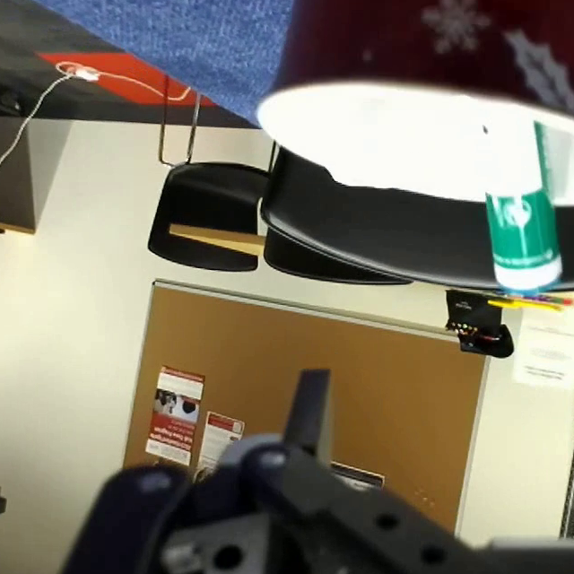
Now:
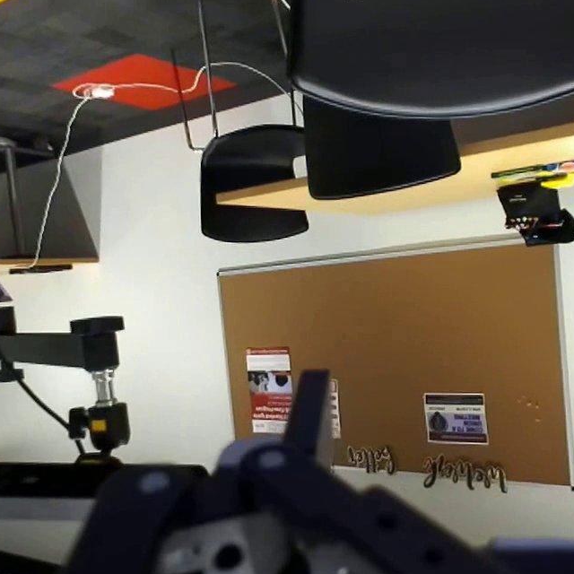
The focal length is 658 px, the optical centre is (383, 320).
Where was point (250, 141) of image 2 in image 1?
[222, 173]
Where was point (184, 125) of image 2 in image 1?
[160, 130]
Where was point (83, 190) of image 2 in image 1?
[39, 158]
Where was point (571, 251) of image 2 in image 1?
[501, 367]
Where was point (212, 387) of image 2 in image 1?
[116, 393]
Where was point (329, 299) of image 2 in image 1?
[259, 340]
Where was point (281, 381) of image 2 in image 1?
[187, 408]
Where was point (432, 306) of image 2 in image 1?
[358, 377]
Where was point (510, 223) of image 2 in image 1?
[451, 326]
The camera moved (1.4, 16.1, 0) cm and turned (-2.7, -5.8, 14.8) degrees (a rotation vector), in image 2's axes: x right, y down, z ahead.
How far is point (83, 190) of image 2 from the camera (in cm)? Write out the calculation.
Same point in image 1: (39, 158)
Lens distortion: small
With the camera's turn undone = (39, 158) rotated by (2.7, 5.8, -14.8) degrees = (84, 216)
Parallax in y = 216 − 190 = 26 px
Pixels from centre = 216 − 320 = -104 px
Depth = (focal length × move down − pixels from centre × move ahead) ÷ parallax = (658 × 16.1 − (-104) × 0) ÷ 26 = (10593.8 − 0) ÷ 26 = 10593.8 ÷ 26 = 407.5 cm
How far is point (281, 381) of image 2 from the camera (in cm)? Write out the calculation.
Same point in image 1: (187, 408)
Lens distortion: small
With the camera's turn undone = (187, 408) rotated by (2.7, 5.8, -14.8) degrees = (282, 413)
Parallax in y = 413 − 381 = 32 px
Pixels from centre = 413 − 320 = 93 px
Depth = (focal length × move down − pixels from centre × move ahead) ÷ parallax = (658 × 16.1 − 93 × 0) ÷ 32 = (10593.8 − 0) ÷ 32 = 10593.8 ÷ 32 = 331.1 cm
